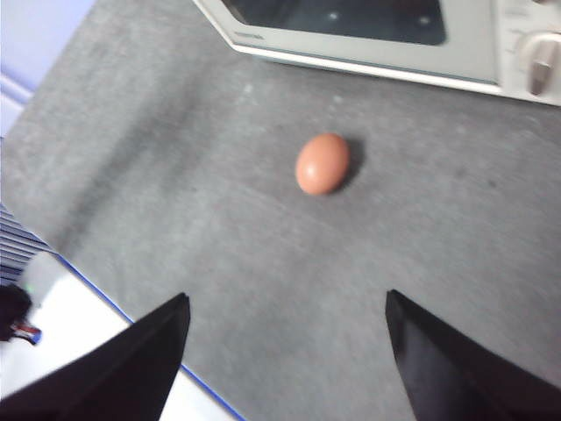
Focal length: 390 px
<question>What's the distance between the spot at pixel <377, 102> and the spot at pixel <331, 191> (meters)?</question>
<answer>The distance of the spot at pixel <377, 102> from the spot at pixel <331, 191> is about 0.099 m.</answer>
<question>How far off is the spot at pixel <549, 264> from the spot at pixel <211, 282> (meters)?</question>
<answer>The vector from the spot at pixel <211, 282> to the spot at pixel <549, 264> has a length of 0.283 m.</answer>
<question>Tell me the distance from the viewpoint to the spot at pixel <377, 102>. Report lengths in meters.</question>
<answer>The camera is separated from the spot at pixel <377, 102> by 0.381 m.</answer>
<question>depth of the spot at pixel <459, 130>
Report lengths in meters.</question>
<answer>The distance between the lens and the spot at pixel <459, 130> is 0.333 m.</answer>
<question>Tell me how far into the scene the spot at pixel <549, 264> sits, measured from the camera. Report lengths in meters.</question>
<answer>In this image, the depth of the spot at pixel <549, 264> is roughly 0.269 m.</answer>
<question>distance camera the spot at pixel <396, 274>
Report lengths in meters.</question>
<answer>The distance between the lens and the spot at pixel <396, 274> is 0.313 m.</answer>
